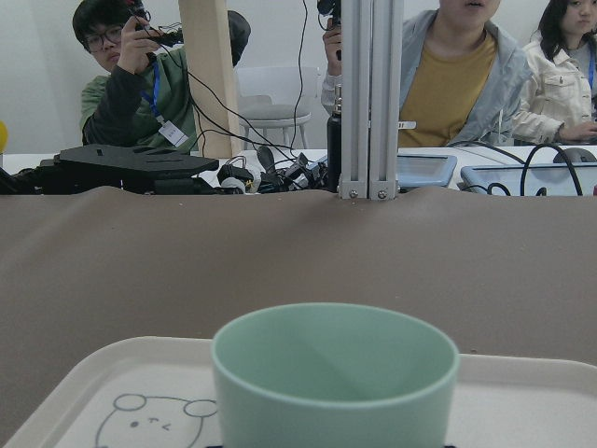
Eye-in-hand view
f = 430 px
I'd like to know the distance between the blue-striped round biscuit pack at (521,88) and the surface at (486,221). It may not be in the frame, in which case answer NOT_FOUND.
NOT_FOUND

Locate any tray with one point. It may not be in the frame, in which case answer NOT_FOUND.
(522,401)

How much distance separates the camera from the surface at (203,315)?
32.0 centimetres

Does the surface at (416,335) appear closer to the camera than the surface at (544,203) in this picture?
Yes

